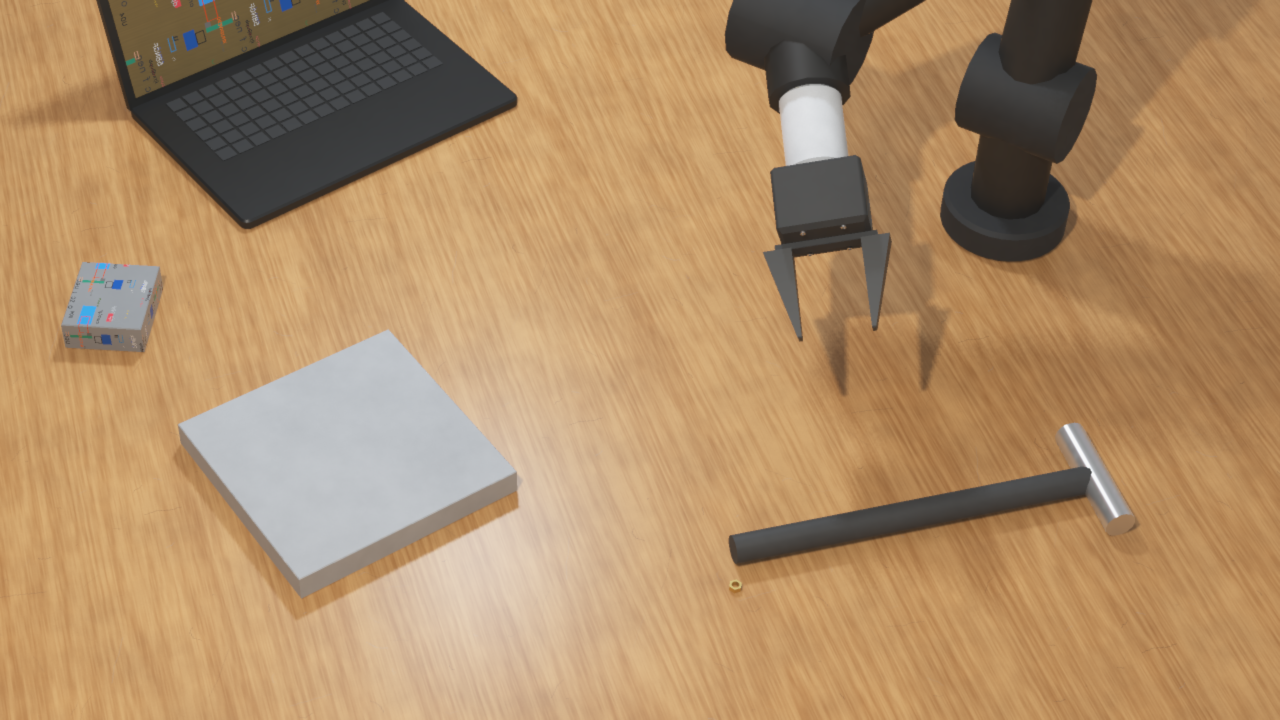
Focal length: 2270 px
Does the hammer located at (954, 506) lie beyond 3 m of the camera?
no
Find which of point (50, 512) and the laptop located at (292, 92) lies farther from the camera.
laptop located at (292, 92)
What's the depth to the box located at (346, 461)? [m] Number only.
1.94
Which sits closer to the camera, point (814, 714) or point (1144, 169), in this frame?
point (814, 714)
please estimate depth for point (352, 117)
[m] Number only.
2.29
Give me the depth of point (952, 555). [m] Number only.
1.92
Give me the range from the camera to point (439, 507). [m] Number only.
1.91
